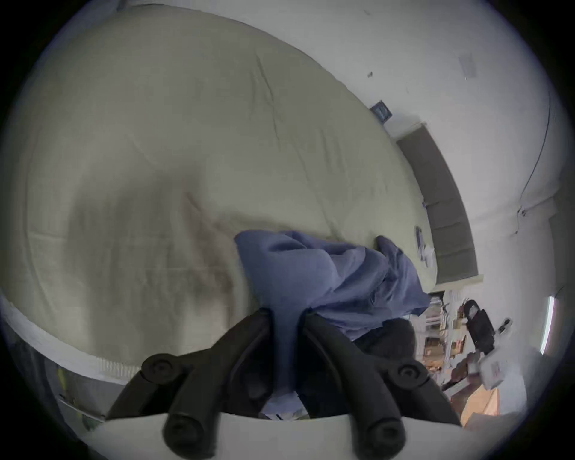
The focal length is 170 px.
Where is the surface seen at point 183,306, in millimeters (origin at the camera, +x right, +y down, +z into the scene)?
(-78, 56, 103)

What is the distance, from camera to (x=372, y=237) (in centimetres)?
30.8

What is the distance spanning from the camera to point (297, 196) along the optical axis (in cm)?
20.2

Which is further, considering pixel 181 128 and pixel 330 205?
pixel 330 205

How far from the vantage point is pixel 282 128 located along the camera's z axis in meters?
0.22

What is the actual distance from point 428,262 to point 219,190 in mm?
974

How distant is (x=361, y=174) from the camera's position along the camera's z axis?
353 millimetres

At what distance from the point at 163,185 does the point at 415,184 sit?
3.909 ft

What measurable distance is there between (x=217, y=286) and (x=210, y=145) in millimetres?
132

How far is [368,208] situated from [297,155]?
0.20 meters

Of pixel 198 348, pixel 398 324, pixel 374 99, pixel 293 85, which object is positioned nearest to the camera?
pixel 198 348

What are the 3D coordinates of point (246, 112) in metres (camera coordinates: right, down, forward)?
(-0.053, -0.154, 0.183)

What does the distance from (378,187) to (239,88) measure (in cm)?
39.3

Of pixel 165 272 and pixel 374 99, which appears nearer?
pixel 165 272

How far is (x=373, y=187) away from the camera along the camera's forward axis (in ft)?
1.24

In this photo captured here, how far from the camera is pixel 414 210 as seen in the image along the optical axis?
67.6 cm

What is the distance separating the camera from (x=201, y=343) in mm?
103

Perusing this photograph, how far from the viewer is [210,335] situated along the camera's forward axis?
10.9cm

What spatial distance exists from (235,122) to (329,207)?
0.556ft

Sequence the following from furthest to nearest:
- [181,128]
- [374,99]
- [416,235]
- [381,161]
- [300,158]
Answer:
[374,99], [416,235], [381,161], [300,158], [181,128]

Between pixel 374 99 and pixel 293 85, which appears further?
pixel 374 99

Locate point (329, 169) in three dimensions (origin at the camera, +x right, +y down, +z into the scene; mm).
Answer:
(69, -102, 265)

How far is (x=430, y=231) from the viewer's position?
79.0cm
